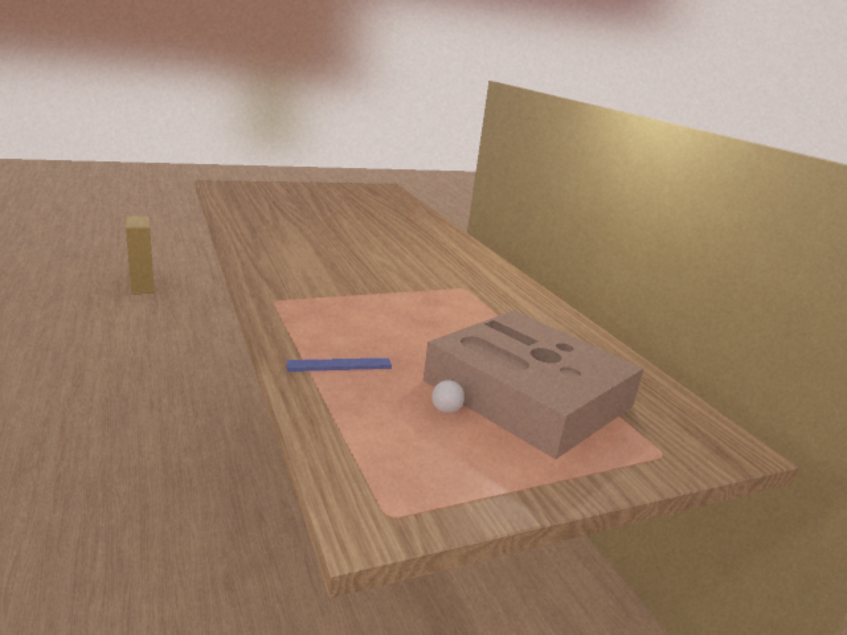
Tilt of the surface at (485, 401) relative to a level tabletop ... 90 degrees
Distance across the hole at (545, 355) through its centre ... 0.04 m
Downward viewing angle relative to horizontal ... 24 degrees
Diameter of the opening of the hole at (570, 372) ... 0.03 m
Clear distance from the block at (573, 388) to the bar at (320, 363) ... 0.05 m
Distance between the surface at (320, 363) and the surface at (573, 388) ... 0.33 m
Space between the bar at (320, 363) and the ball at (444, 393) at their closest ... 0.10 m
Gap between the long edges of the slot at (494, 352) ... 0.04 m
